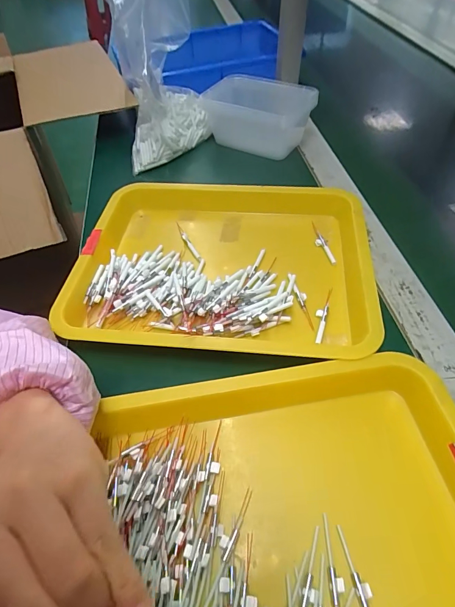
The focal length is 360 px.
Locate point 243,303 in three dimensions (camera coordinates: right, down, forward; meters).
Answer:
(0.017, 0.000, 0.391)

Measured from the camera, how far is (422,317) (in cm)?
38.8

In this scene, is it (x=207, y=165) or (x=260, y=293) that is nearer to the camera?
(x=260, y=293)

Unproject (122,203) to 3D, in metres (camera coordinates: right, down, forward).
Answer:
(-0.146, -0.138, 0.501)

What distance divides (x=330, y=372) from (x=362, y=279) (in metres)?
0.11

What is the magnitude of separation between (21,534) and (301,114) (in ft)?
2.06

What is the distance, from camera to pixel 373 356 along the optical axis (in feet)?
1.05

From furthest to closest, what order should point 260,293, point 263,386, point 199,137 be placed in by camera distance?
point 199,137 > point 260,293 > point 263,386

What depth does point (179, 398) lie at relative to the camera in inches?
12.24

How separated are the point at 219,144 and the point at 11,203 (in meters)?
0.36

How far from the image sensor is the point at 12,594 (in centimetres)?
13.0

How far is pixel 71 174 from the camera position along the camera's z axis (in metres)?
1.52

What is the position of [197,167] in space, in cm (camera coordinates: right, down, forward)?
(-5.2, -23.3, 62.1)

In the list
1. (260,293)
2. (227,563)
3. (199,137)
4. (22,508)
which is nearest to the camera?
(22,508)

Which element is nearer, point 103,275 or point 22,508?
point 22,508

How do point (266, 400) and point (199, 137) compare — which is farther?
point (199, 137)

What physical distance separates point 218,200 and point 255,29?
64.2 cm

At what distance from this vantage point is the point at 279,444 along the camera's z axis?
0.31 meters

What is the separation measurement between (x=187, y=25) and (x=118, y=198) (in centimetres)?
45.5

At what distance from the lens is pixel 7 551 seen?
136 millimetres

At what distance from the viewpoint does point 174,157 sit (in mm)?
604

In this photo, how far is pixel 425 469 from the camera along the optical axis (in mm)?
275

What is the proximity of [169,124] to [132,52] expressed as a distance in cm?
12.2
